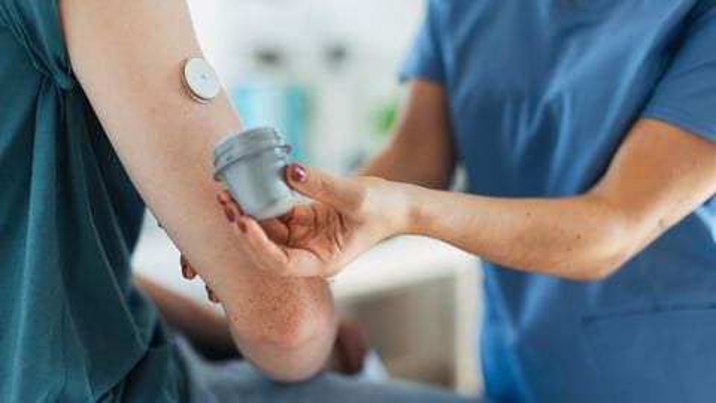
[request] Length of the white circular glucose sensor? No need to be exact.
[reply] 4 cm
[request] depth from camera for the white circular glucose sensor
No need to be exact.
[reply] 79 cm
